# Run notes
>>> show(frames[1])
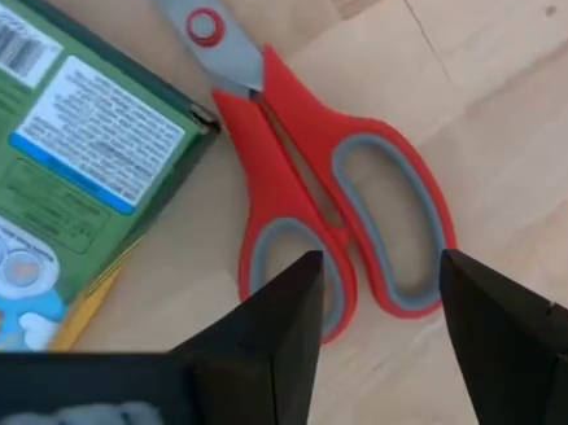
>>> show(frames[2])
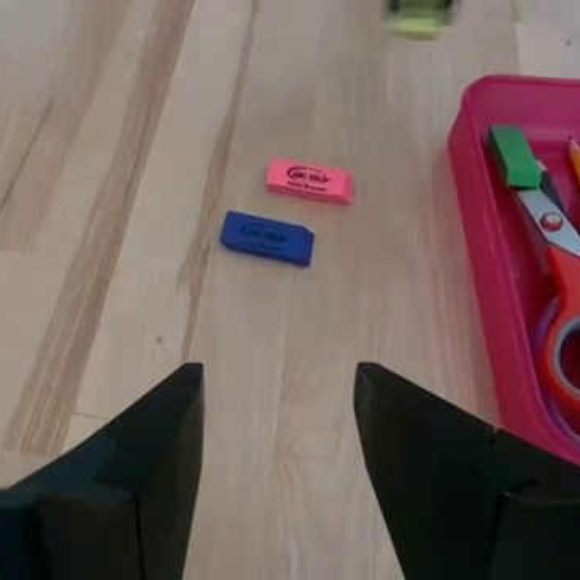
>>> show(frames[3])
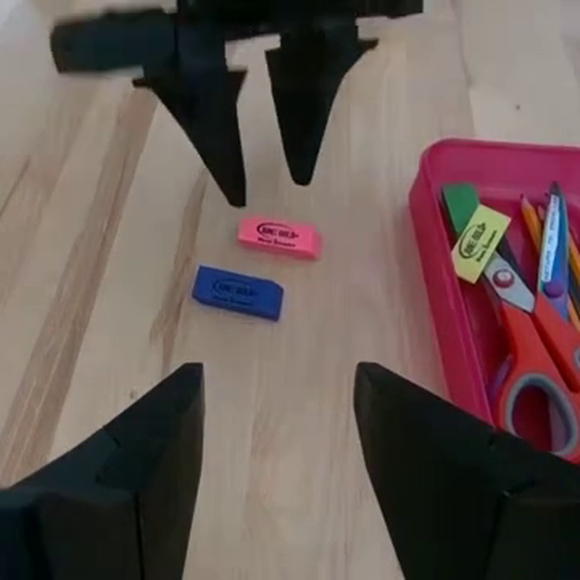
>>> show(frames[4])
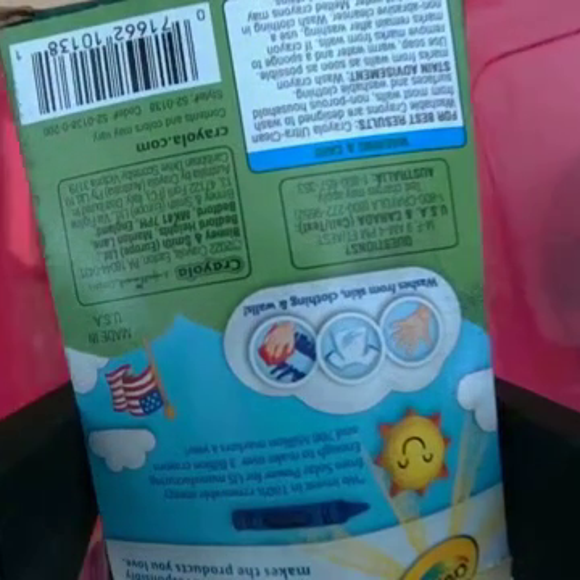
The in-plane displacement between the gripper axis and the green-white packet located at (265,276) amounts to 0.5 centimetres left and 3.1 centimetres up.
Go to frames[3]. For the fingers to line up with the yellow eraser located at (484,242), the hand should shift 13.6 centimetres right.
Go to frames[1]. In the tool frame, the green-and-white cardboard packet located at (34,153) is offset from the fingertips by 8.6 centimetres left, 2.9 centimetres up and 0.4 centimetres forward.
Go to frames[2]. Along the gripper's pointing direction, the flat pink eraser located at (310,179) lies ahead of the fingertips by 21.0 centimetres.
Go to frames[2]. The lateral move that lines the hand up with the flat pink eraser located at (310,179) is 3.6 centimetres right.
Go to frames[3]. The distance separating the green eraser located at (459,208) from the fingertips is 26.0 centimetres.
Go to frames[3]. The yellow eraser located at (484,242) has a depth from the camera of 30.0 centimetres.
